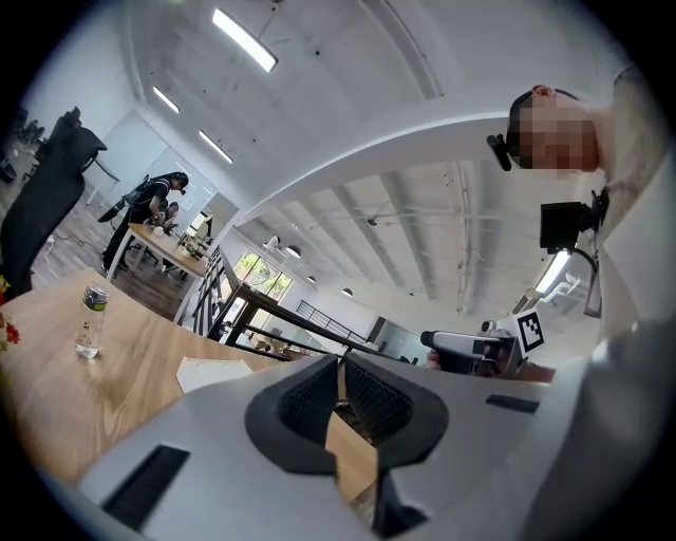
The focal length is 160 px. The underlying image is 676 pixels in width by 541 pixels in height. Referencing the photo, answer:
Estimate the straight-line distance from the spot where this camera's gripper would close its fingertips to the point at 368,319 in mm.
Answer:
6625

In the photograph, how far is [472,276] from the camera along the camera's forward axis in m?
3.001

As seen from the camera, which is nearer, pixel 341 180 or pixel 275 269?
pixel 341 180

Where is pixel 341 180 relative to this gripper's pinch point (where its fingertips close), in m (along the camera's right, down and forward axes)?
(0.005, -0.870, 1.163)

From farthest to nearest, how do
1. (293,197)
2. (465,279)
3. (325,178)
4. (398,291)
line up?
(398,291)
(465,279)
(293,197)
(325,178)

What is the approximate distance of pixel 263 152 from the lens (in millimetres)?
3483

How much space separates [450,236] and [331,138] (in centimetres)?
295.9

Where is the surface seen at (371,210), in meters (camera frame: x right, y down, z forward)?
(0.764, -1.551, 3.730)

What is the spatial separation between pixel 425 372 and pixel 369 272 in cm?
670.0

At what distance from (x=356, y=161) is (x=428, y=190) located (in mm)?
2006

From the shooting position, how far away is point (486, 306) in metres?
3.718

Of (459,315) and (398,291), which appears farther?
(398,291)

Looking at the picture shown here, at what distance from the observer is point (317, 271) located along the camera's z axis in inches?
316.51

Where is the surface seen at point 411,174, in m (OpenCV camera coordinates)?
(1.183, -1.647, 2.276)

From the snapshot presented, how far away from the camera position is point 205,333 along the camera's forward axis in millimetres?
1030

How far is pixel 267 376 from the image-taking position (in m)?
0.070

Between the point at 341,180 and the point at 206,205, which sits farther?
the point at 206,205

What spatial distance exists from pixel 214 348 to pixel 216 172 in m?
5.452

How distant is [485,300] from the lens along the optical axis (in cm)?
355.7

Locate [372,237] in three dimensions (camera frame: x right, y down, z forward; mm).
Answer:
(953, -1086, 4609)

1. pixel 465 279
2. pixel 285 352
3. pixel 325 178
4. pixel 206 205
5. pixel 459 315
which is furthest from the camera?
pixel 459 315

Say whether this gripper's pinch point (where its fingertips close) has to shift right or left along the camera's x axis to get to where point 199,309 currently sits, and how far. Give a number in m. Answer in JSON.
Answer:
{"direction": "left", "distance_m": 1.808}

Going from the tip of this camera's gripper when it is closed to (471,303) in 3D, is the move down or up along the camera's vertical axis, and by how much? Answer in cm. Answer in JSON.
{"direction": "down", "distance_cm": 87.1}

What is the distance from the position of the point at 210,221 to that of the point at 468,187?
3.577 meters

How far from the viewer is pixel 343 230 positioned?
5.045 m

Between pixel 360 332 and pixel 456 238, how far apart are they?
4961 mm

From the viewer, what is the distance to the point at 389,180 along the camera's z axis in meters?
2.527
